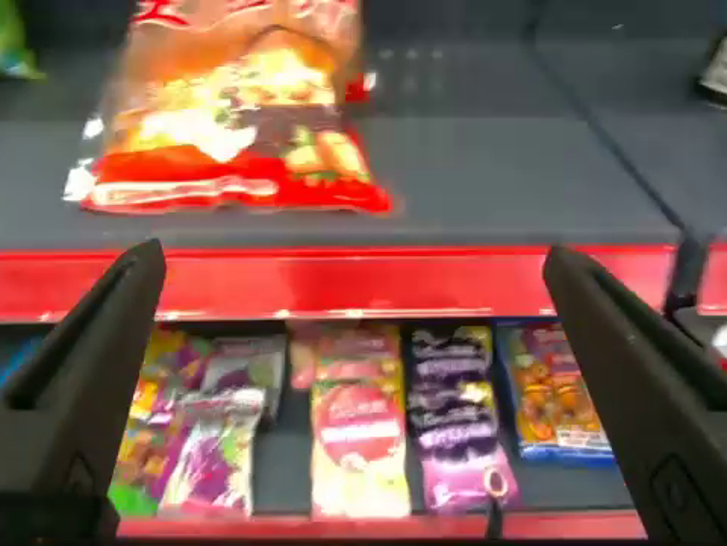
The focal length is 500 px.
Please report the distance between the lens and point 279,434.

0.611 metres

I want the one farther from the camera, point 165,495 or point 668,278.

Point 165,495

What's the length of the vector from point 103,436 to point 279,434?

0.556 metres

